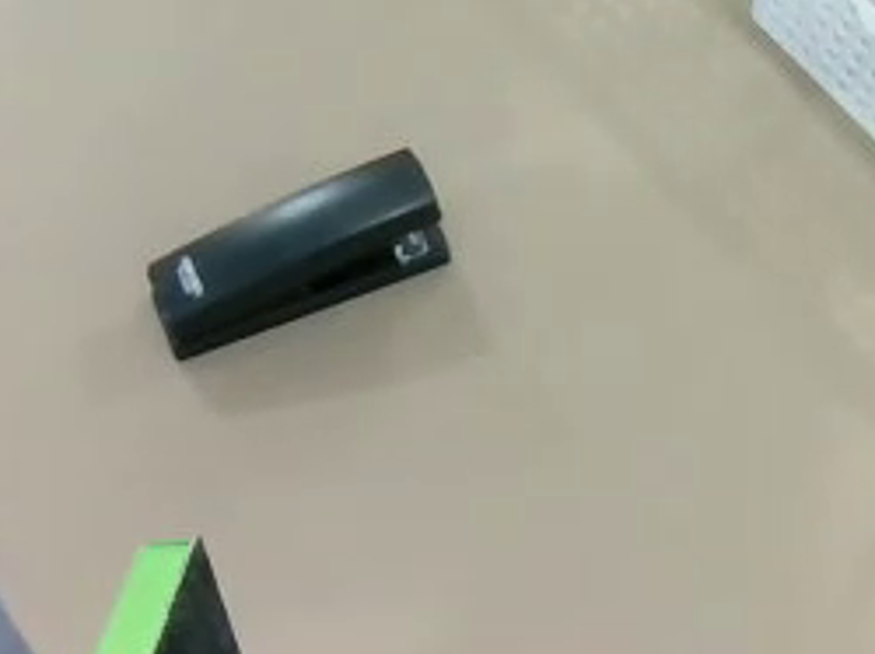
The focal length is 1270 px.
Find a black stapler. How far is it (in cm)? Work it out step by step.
Location: (355, 232)
Edges: (155, 305), (434, 203)
Apparent size = sqrt((434 - 155)**2 + (305 - 203)**2) = 297 px
Real size ~ 11.4 cm
Distance from the camera = focal length * real size / apparent size = 1270 * 11.4 / 297 = 48.7 cm
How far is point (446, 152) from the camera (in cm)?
55.5
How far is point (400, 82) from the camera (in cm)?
57.1
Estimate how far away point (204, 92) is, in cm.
55.8
